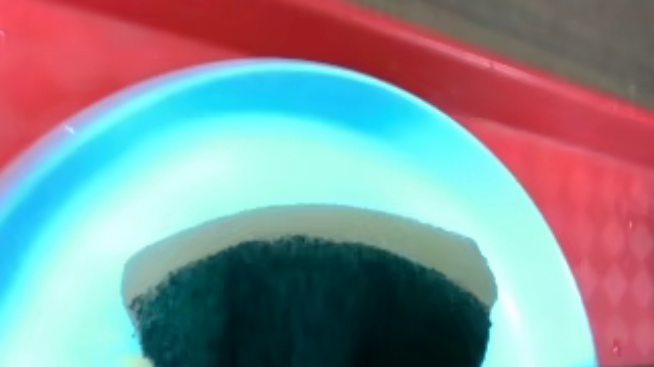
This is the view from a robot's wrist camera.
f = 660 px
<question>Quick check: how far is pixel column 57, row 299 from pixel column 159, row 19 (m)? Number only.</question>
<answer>0.072</answer>
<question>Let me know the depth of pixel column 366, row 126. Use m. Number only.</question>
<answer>0.185</answer>
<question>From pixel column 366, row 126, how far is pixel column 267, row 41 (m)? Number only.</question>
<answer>0.035</answer>
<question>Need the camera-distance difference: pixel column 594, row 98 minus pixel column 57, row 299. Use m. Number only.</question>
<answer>0.105</answer>
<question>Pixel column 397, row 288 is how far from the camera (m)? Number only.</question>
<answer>0.081</answer>
